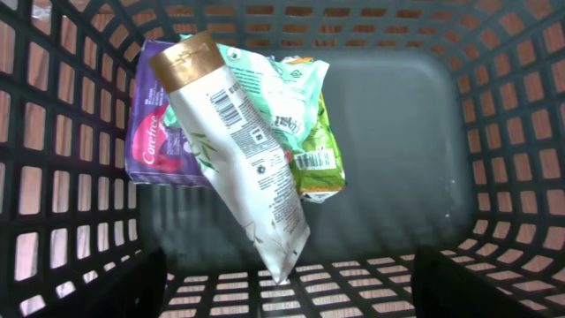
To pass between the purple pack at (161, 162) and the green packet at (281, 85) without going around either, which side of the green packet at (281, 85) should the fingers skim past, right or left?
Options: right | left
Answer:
left
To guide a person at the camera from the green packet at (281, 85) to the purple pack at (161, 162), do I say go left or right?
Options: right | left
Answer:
left
